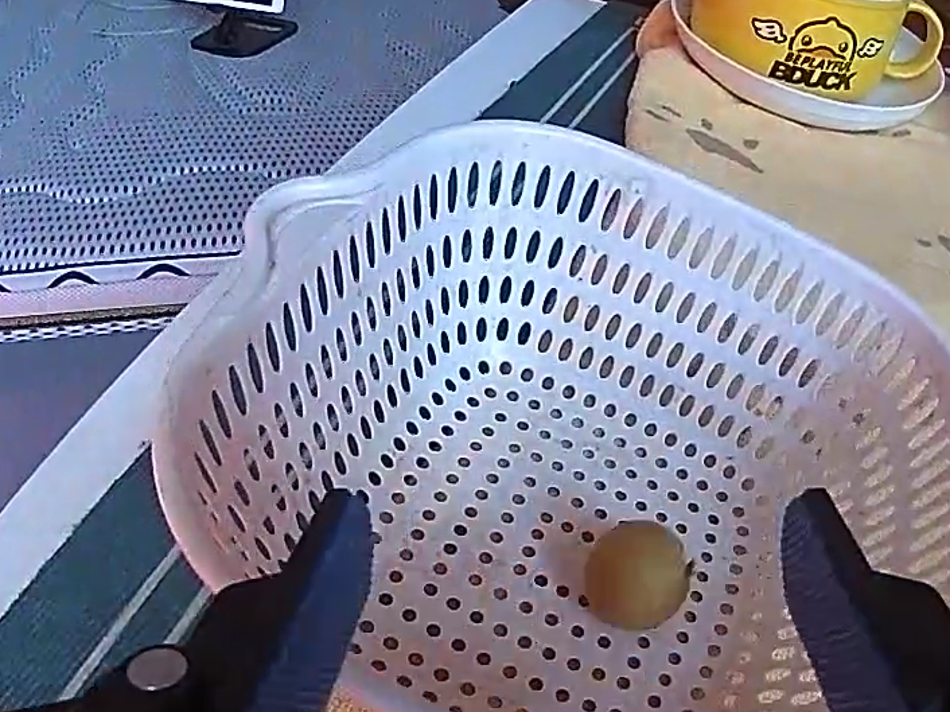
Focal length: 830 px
<question>Give your best guess for how wide the kiwi near <634, 567> is.
A) 5.0 cm B) 9.5 cm C) 2.6 cm</question>
<answer>C</answer>
<question>How do the white basket and the kiwi near <634, 567> compare, which is closer to the camera?
A) the kiwi B) the white basket</question>
<answer>A</answer>
